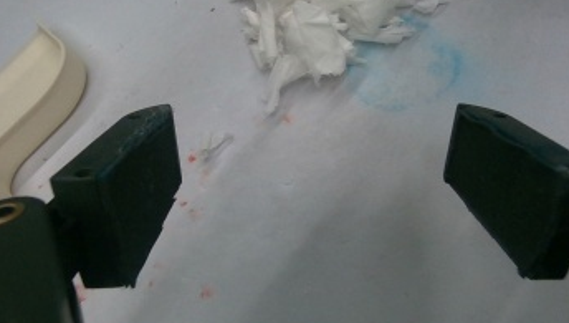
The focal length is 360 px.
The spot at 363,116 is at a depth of 5.6 inches.
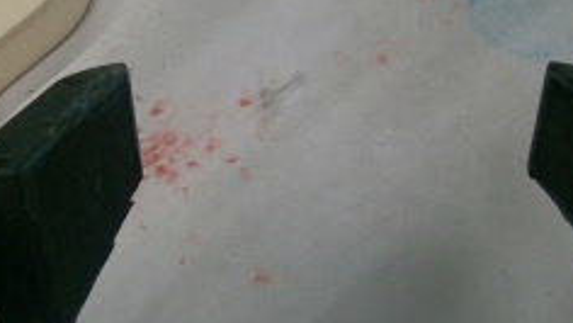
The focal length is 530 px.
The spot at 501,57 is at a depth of 5.9 inches.
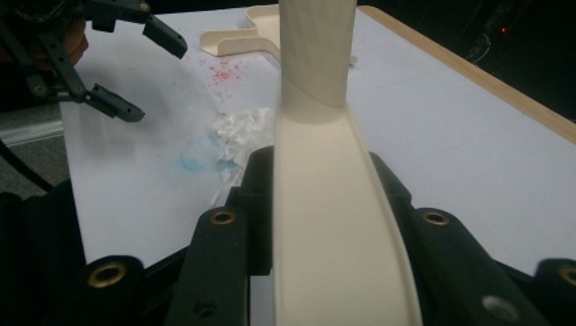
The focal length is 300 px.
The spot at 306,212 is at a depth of 3.0 inches.
